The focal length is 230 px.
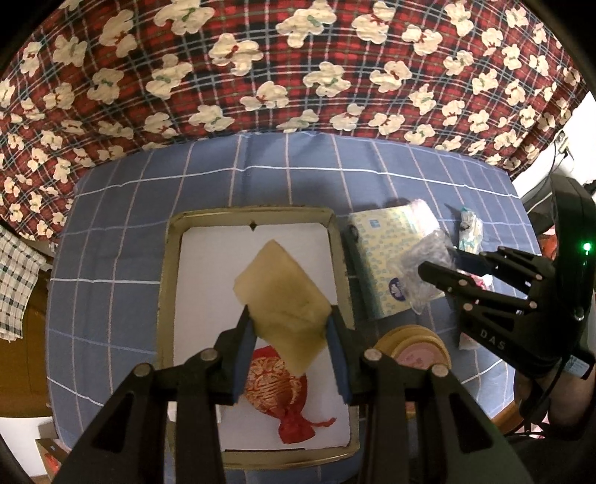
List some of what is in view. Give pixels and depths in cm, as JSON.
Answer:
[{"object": "red embroidered pouch", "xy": [277, 387], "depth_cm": 18.9}, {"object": "tan sponge", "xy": [281, 301], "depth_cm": 11.1}, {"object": "gold-rimmed tray", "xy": [170, 282], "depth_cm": 23.8}]

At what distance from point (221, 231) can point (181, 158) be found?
19.1 cm

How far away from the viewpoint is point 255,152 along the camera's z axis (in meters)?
0.36

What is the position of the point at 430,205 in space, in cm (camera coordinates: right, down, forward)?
(25.2, -8.8, 35.1)

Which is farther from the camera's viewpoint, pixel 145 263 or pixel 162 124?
pixel 162 124

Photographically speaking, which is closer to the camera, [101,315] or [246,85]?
[101,315]

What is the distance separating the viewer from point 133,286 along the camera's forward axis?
25.5cm

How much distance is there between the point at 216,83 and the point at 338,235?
0.929 feet

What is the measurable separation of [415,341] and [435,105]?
44.1 cm

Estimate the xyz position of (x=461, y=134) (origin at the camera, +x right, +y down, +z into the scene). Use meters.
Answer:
(0.409, -0.289, 0.375)

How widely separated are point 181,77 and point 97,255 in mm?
302

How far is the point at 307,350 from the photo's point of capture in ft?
0.37

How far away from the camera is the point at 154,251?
0.912 feet

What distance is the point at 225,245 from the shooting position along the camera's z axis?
11.03 inches

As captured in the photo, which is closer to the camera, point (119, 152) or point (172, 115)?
point (172, 115)

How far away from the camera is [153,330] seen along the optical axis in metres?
0.24

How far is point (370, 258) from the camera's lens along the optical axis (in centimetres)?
24.2

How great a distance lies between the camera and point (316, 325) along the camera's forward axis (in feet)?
0.36
